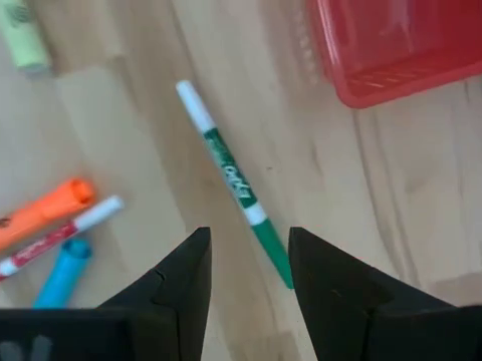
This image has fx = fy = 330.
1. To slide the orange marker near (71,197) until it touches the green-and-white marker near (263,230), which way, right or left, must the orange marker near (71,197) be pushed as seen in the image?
right
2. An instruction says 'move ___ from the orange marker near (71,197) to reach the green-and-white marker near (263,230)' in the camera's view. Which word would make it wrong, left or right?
left
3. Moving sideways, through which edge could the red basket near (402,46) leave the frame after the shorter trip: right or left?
right
